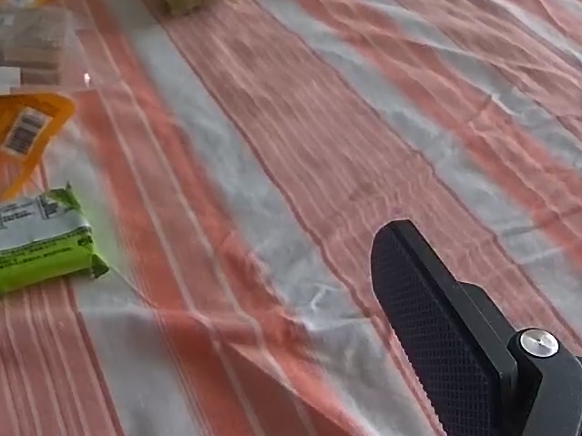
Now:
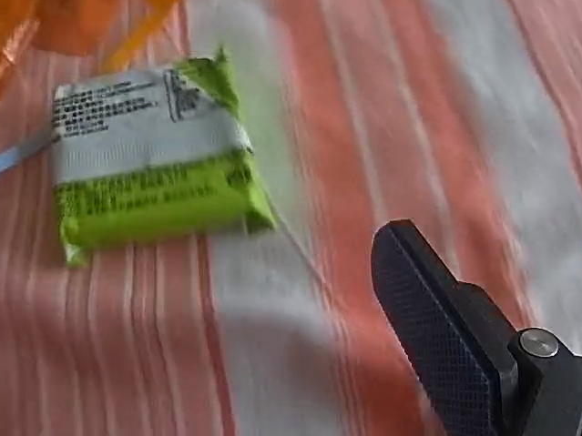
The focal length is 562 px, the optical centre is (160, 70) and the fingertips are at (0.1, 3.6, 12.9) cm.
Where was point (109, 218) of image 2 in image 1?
[14, 268]
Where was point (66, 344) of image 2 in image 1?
out of view
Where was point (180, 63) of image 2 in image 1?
[44, 193]
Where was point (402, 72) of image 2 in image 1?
[179, 189]
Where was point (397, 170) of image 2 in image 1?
[180, 239]
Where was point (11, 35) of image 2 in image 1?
out of view
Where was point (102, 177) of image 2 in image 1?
[6, 250]
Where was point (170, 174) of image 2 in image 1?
[46, 244]
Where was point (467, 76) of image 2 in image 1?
[221, 186]
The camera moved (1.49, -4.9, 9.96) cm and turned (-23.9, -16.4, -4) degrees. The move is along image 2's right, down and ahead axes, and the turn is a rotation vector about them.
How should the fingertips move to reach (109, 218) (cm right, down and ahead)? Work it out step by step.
In image 1: (14, 268)
Lens distortion: too large to triangulate
Depth ≈ 13.4 cm
Right of the camera ≈ -1.2 cm
Down from the camera ≈ 3.7 cm
Offset = (right, down, depth) − fingertips = (-1.2, 3.7, 13.4) − (0.1, 3.6, 12.9) = (-1.3, 0.1, 0.5) cm
Between the fingers? yes
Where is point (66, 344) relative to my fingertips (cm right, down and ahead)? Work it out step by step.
In image 1: out of view, so can't triangulate
Depth ≈ 12.2 cm
Right of the camera ≈ -2.2 cm
Down from the camera ≈ 6.6 cm
Offset = (right, down, depth) − fingertips = (-2.2, 6.6, 12.2) − (0.1, 3.6, 12.9) = (-2.3, 3.0, -0.7) cm
Between the fingers? no
